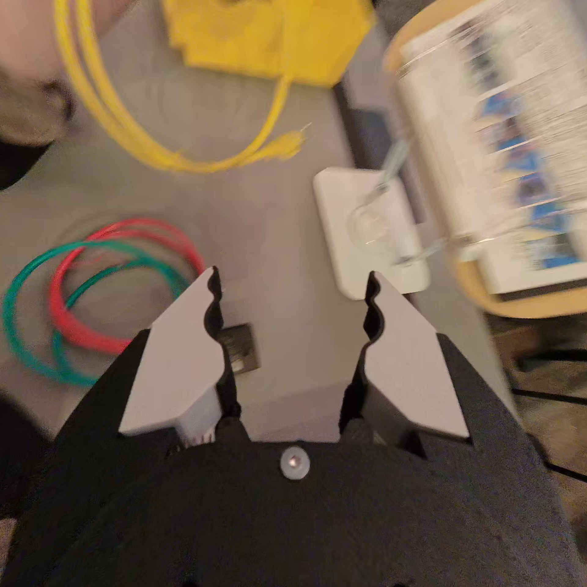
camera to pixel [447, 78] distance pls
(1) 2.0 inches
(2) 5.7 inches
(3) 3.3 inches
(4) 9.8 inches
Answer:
(4)
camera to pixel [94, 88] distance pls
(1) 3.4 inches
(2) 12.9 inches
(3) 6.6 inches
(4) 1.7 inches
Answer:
(2)
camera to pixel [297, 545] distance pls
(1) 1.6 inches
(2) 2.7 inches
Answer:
(1)
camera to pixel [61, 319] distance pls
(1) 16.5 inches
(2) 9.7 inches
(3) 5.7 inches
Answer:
(2)
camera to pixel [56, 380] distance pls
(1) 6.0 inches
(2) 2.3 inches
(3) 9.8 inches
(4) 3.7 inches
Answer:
(3)
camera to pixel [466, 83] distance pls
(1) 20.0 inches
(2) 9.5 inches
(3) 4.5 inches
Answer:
(2)
